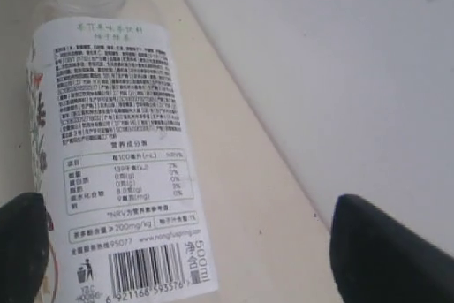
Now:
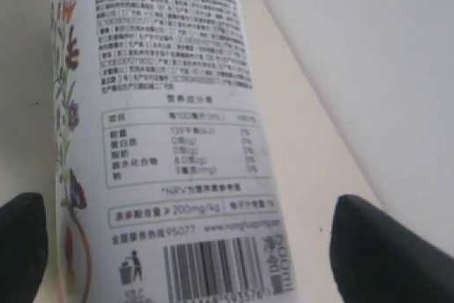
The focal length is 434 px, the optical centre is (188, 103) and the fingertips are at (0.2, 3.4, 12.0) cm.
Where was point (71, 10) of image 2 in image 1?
[39, 80]
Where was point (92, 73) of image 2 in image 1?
[55, 130]
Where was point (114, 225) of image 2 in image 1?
[73, 241]
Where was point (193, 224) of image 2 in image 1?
[130, 237]
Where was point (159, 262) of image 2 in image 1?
[105, 266]
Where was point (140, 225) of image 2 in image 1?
[91, 240]
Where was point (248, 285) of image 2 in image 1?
[172, 279]
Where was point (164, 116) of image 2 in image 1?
[109, 158]
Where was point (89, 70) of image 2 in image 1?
[53, 127]
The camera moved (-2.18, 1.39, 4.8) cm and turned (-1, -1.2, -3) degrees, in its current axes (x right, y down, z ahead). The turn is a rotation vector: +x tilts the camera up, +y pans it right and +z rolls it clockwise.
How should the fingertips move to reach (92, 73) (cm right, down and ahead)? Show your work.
In image 1: (55, 130)
Lens distortion: small
Without the rotation = (55, 130) rotated by (1, 1.2, 3) degrees = (64, 116)
Disparity in y = 116 - 73 = 43 px
Pixels from centre = 116 - 103 = 13 px
Depth = (focal length · move down - pixels from centre · move ahead) / disparity = (434 · 1.39 - 13 · 4.8) / 43 = (603.26 - 62.4) / 43 = 540.86 / 43 = 12.6 cm
Right of the camera = (x - centre x) · depth / focal length = (92 - 188) · 12.6 / 434 = -2.8 cm
Down from the camera = (y - centre y) · depth / focal length = (73 - 103) · 12.6 / 434 = -0.9 cm
From the fingertips = (right, down, depth) - fingertips = (-2.8, -0.9, 12.6) - (0.2, 3.4, 12.0) = (-3.0, -4.3, 0.6) cm
If I closed now, would that point be between the fingertips? no
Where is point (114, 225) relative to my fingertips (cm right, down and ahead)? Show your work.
In image 1: (73, 241)
Lens distortion: small
Without the rotation = (73, 241) rotated by (1, 1.2, 3) degrees = (76, 226)
Disparity in x = 76 - 114 = -38 px
Pixels from centre = 76 - 188 = -112 px
Depth = (focal length · move right - pixels from centre · move ahead) / disparity = (434 · (-2.18) - (-112) · 4.8) / (-38) = (-946.12 - (-537.6)) / (-38) = -408.52 / (-38) = 10.8 cm
Right of the camera = (x - centre x) · depth / focal length = (114 - 188) · 10.8 / 434 = -1.8 cm
Down from the camera = (y - centre y) · depth / focal length = (225 - 103) · 10.8 / 434 = 3.0 cm
From the fingertips = (right, down, depth) - fingertips = (-1.8, 3.0, 10.8) - (0.2, 3.4, 12.0) = (-2.0, -0.4, -1.2) cm
If I closed now, would that point be between the fingertips? maybe
